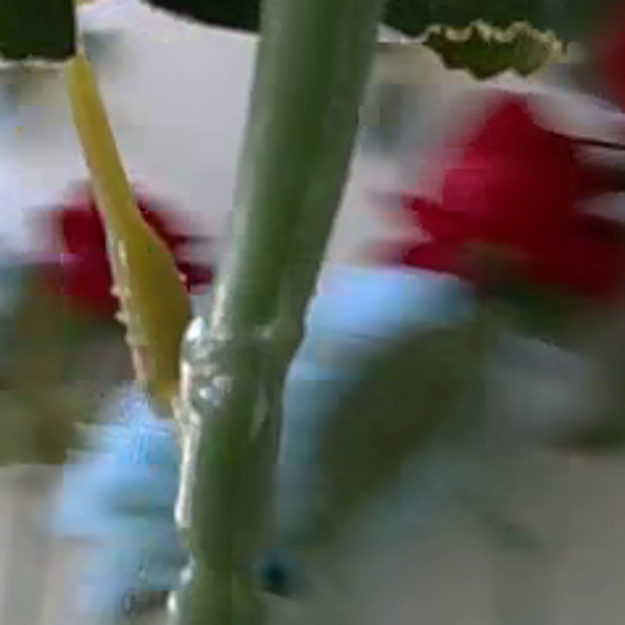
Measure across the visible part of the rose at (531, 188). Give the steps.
Actual size: about 5.2 cm
Opposite edges: (505, 282), (548, 130)
Size in the image = sqrt((548 - 505)^2 + (282 - 130)^2) = 158 px
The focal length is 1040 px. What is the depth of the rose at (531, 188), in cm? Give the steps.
Distance from the camera = focal length * actual size / size in the image = 1040 * 5.2 / 158 = 34.2 cm
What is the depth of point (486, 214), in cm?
33.8
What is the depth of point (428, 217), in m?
0.35
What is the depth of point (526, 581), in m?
0.36
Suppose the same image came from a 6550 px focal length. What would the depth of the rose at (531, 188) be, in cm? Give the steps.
Distance from the camera = focal length * actual size / size in the image = 6550 * 5.2 / 158 = 215.6 cm
